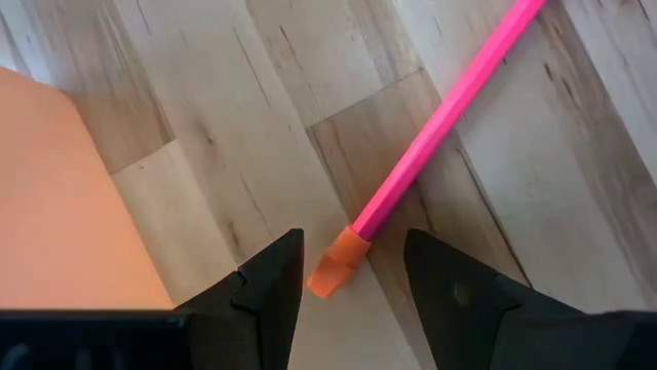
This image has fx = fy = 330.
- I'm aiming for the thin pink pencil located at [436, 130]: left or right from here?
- Right.
